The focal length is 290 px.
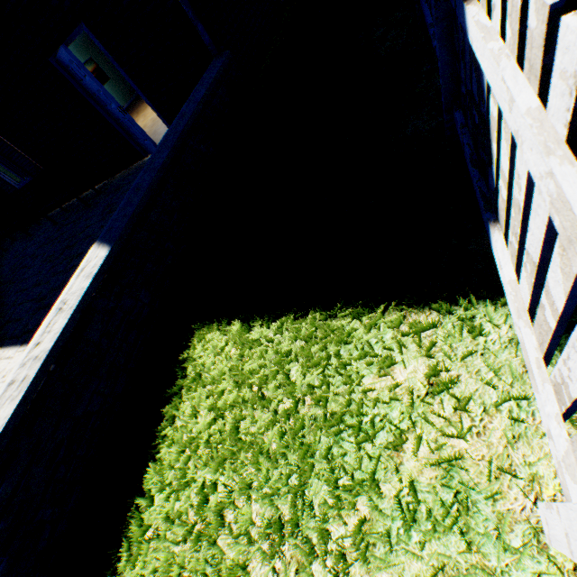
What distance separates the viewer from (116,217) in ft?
9.76

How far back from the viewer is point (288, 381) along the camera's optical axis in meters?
1.96

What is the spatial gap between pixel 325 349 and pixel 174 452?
136 cm

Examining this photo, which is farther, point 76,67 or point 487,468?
point 76,67

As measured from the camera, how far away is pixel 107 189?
738cm

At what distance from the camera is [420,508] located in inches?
52.4

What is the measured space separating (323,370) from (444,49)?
2.34 m

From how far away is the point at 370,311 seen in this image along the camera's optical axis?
6.36 ft

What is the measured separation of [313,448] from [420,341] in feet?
2.93

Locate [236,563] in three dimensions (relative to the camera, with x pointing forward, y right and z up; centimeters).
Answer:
(155, -28, -148)

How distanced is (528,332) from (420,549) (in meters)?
1.03

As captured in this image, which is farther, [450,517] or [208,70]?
[208,70]

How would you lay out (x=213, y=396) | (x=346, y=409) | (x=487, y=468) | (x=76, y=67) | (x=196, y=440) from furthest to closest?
(x=76, y=67) > (x=213, y=396) > (x=196, y=440) > (x=346, y=409) > (x=487, y=468)

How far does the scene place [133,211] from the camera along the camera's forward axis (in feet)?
9.92

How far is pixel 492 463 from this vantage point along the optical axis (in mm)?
1303

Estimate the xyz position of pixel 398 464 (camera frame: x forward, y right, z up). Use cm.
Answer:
(147, 56, -90)

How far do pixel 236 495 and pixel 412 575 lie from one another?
968 millimetres

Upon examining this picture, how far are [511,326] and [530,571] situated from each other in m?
1.02

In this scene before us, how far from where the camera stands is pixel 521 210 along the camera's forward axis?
106 centimetres

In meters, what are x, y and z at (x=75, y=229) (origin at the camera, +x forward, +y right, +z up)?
(6.88, -5.08, 1.41)

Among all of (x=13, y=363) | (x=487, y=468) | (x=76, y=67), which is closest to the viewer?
(x=487, y=468)

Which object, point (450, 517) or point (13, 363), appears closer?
point (450, 517)

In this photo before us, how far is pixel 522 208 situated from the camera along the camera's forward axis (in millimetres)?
1046
